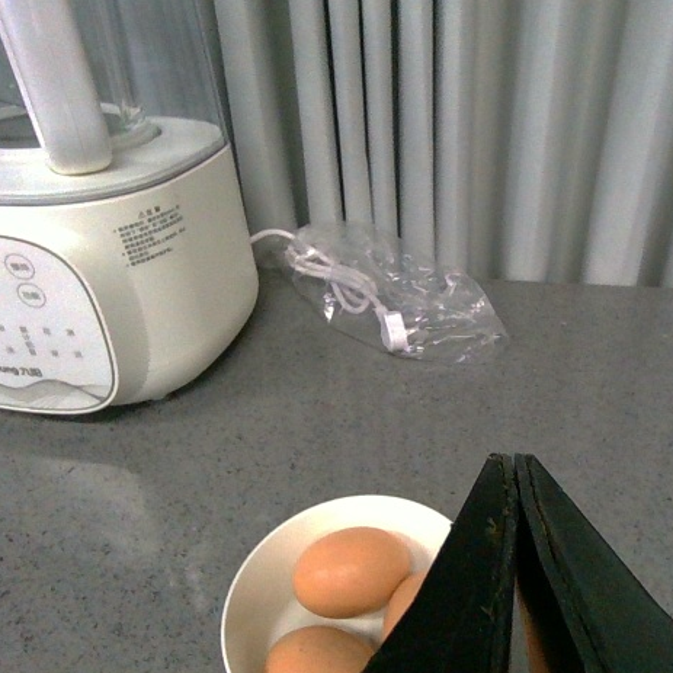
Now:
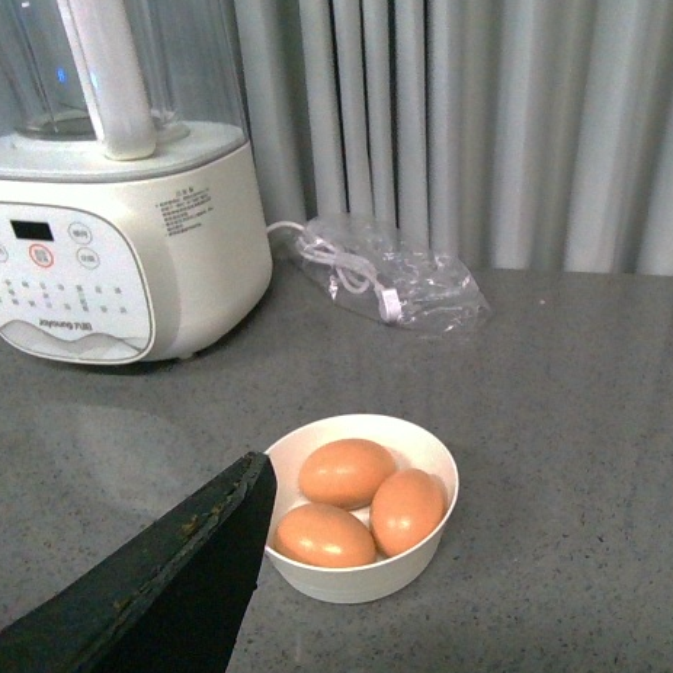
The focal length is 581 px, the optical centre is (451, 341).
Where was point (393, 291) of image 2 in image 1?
[397, 316]
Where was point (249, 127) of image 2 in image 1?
[229, 121]
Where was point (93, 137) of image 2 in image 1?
[36, 144]
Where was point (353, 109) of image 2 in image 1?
[350, 103]
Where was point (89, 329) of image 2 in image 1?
[38, 375]
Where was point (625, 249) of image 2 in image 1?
[651, 258]
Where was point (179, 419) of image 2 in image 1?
[149, 482]
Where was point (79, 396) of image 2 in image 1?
[31, 450]
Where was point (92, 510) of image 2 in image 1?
[36, 618]
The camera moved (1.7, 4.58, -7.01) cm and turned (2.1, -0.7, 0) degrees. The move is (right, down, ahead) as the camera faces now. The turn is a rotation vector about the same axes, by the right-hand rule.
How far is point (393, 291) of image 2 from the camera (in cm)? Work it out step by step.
In image 1: (397, 316)
Lens distortion: small
Without the rotation = (397, 316) rotated by (-2.1, 0.7, 0) degrees = (404, 337)
Disparity in y = 337 - 291 = 46 px
Pixels from centre = 337 - 341 = -4 px
Depth = (focal length · move down - pixels from centre · move ahead) / disparity = (581 · 4.58 - (-4) · (-7.01)) / 46 = (2660.98 - 28.04) / 46 = 2632.94 / 46 = 57.2 cm
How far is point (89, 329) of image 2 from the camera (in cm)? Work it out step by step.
In image 1: (38, 375)
Lens distortion: small
Without the rotation = (38, 375) rotated by (-2.1, 0.7, 0) degrees = (47, 396)
Disparity in y = 396 - 329 = 67 px
Pixels from centre = 396 - 341 = 55 px
Depth = (focal length · move down - pixels from centre · move ahead) / disparity = (581 · 4.58 - 55 · (-7.01)) / 67 = (2660.98 - (-385.55)) / 67 = 3046.53 / 67 = 45.5 cm
